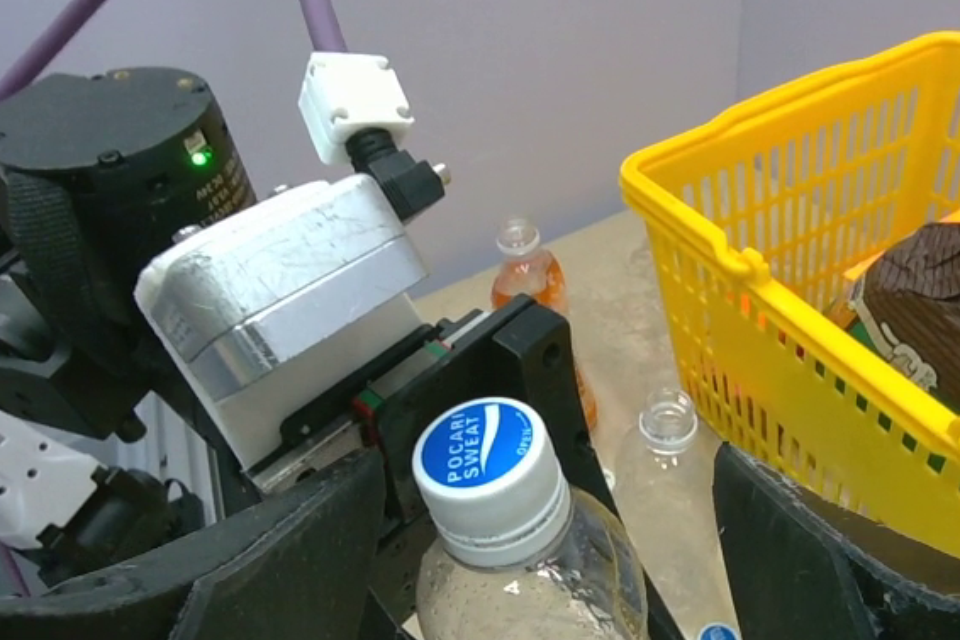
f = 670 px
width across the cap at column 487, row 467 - 3 cm
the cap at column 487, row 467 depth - 13 cm
